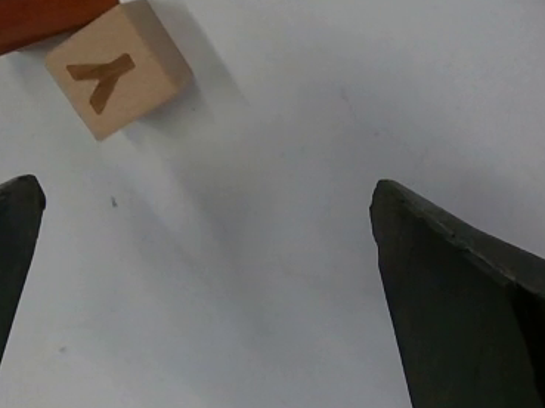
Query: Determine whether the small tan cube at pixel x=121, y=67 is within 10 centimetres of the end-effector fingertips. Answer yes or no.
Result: Yes
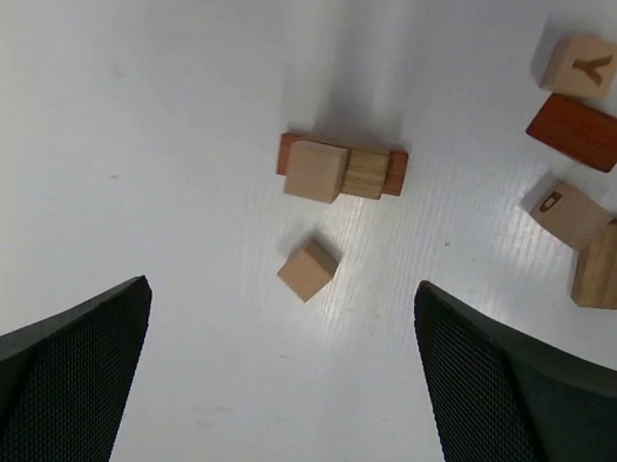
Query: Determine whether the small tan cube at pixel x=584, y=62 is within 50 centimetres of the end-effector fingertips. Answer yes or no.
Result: Yes
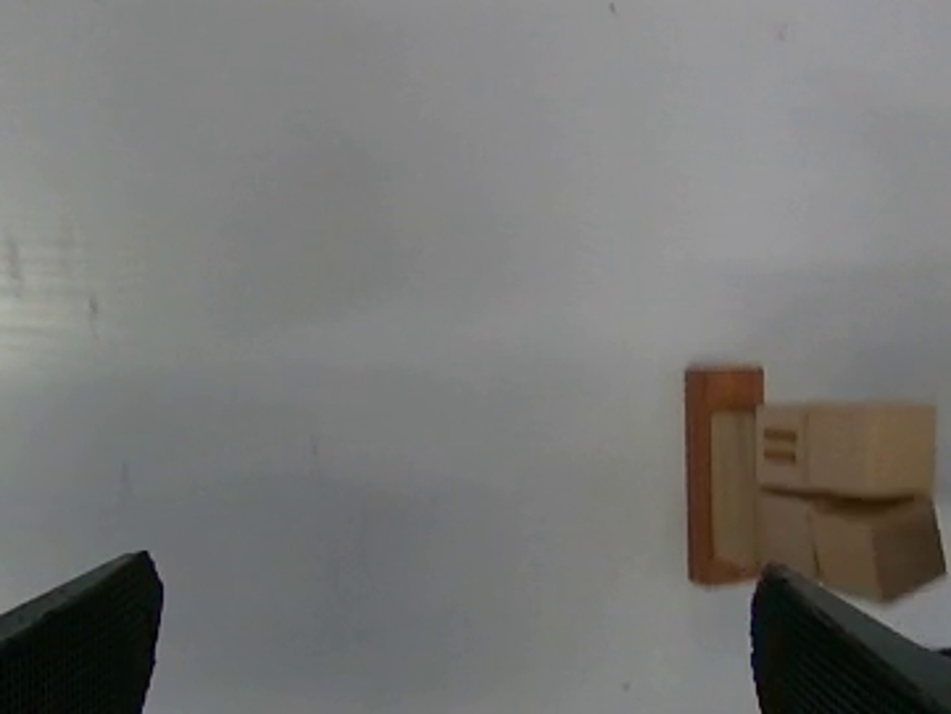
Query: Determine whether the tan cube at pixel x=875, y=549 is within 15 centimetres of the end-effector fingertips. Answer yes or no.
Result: No
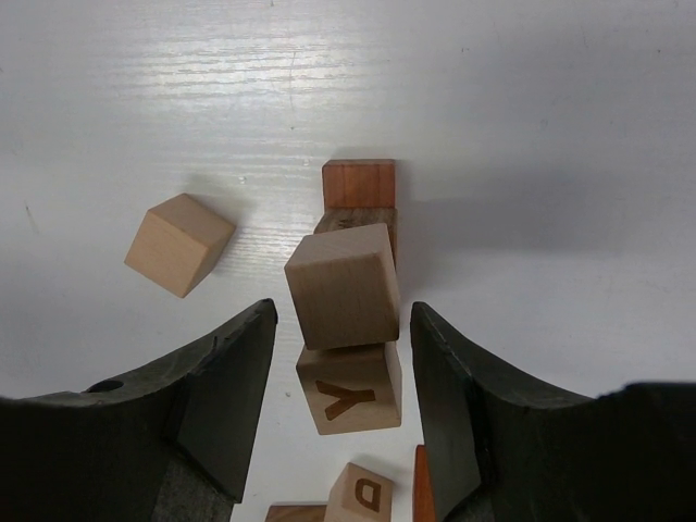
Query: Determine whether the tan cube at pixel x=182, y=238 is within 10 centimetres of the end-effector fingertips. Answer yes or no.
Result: Yes
